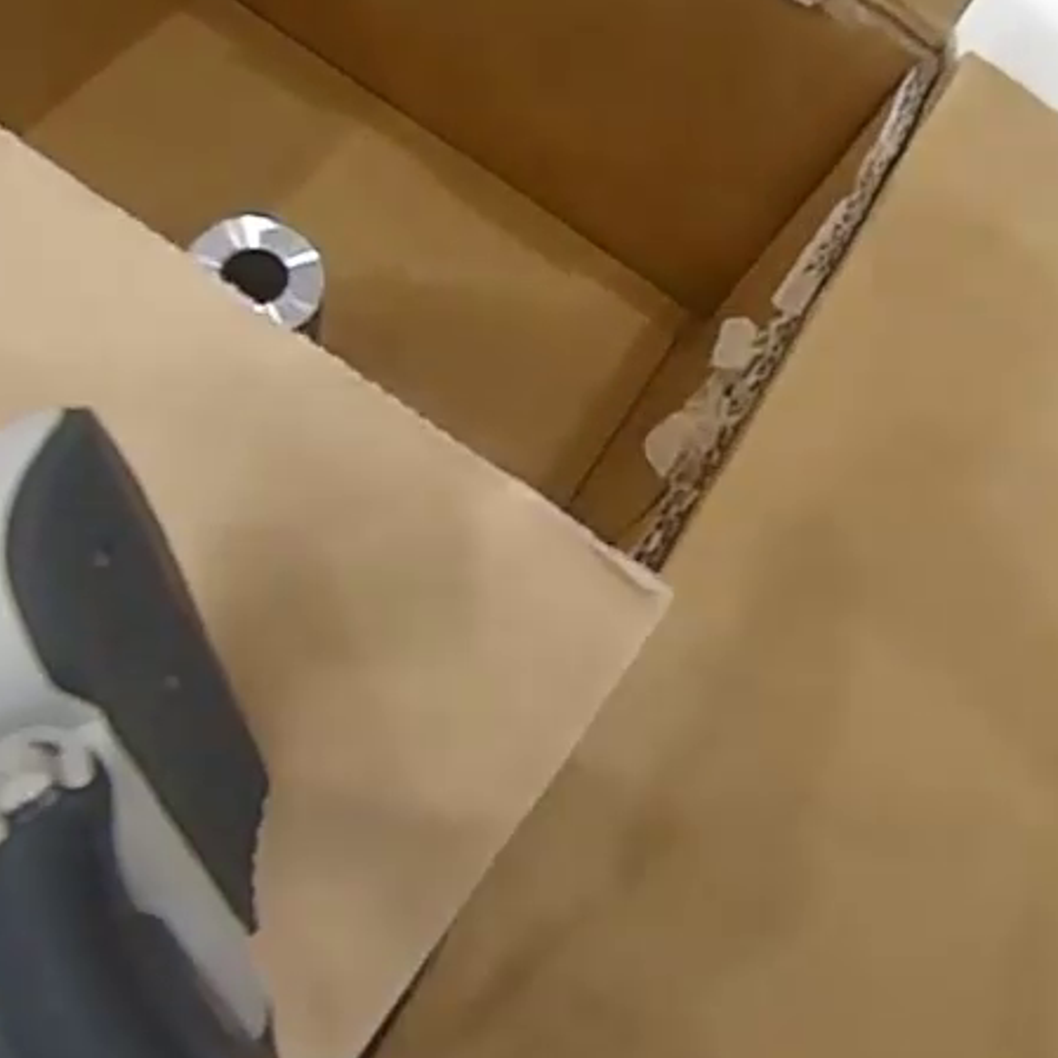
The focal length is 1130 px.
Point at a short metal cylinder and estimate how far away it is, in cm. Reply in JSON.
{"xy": [262, 243], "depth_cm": 31.7}
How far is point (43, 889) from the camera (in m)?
0.070
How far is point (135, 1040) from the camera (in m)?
0.064
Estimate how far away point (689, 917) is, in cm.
18.3
